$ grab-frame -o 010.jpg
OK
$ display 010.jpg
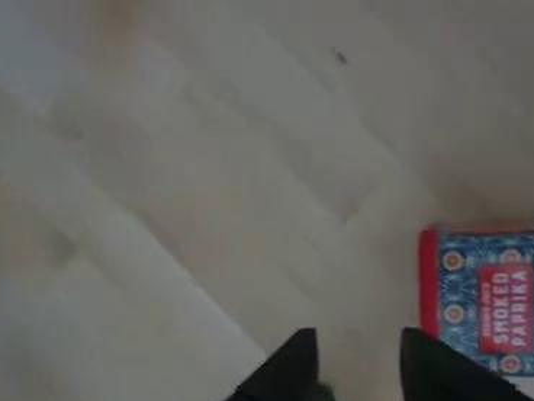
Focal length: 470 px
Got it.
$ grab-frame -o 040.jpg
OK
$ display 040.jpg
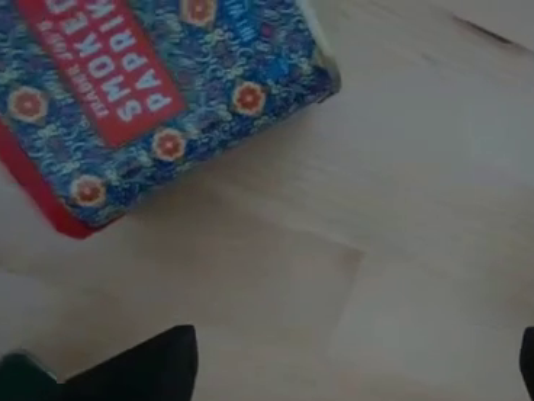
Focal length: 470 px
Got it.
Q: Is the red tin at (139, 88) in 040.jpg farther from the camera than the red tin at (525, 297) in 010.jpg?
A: Nope.
